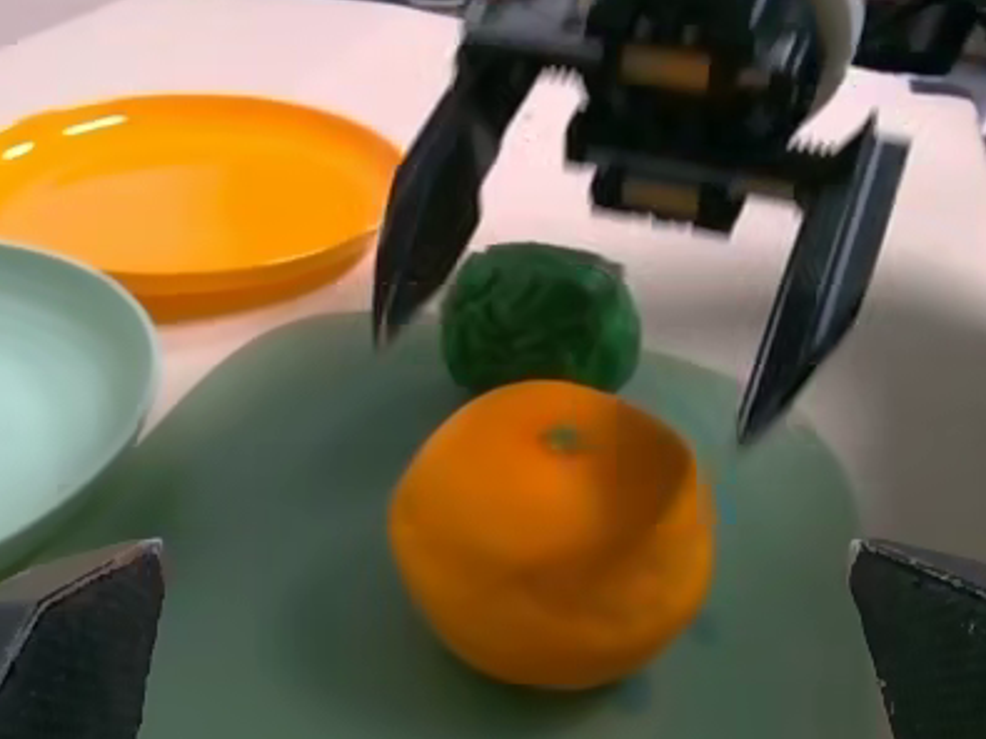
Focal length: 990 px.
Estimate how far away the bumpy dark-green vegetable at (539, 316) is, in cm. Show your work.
Physical size ≈ 6.1 cm
Opposite edges: (439, 319), (637, 315)
Apparent size = sqrt((637 - 439)^2 + (319 - 315)^2) = 198 px
Depth = focal length * physical size / apparent size = 990 * 6.1 / 198 = 30.5 cm
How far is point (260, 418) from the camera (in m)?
0.319
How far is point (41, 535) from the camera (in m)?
0.261
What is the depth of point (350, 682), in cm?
23.7
